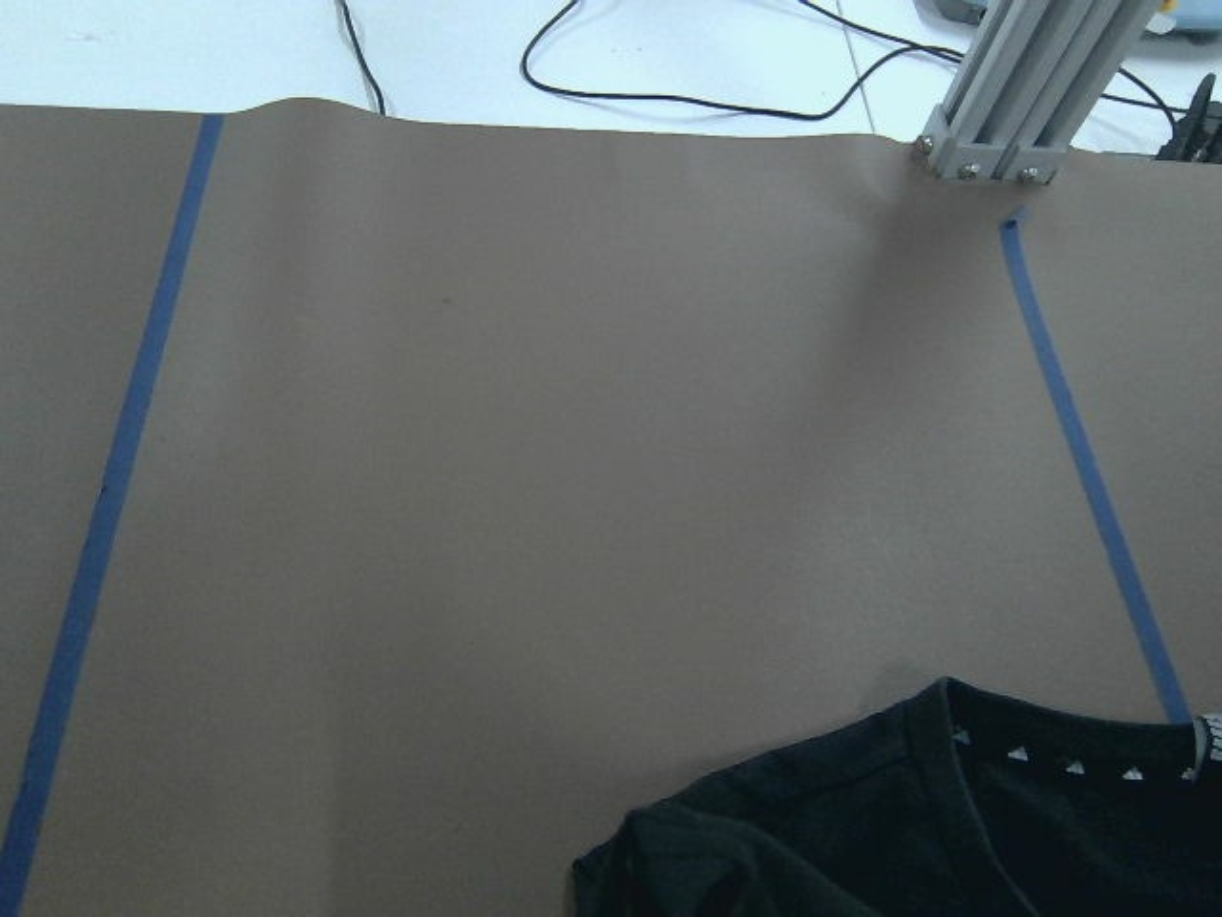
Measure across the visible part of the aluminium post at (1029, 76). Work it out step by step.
Actual size: about 6.8 cm
Edge pixels: (973, 42), (1089, 113)
Apparent size = sqrt((1089 - 973)^2 + (113 - 42)^2) = 136 px
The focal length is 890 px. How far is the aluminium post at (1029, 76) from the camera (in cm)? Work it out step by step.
Distance = focal length * actual size / apparent size = 890 * 6.8 / 136 = 44.5 cm
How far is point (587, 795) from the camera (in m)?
0.299
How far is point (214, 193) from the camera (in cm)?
41.7
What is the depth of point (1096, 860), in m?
0.303
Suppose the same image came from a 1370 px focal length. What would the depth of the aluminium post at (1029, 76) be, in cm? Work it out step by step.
Distance = focal length * actual size / apparent size = 1370 * 6.8 / 136 = 68.5 cm
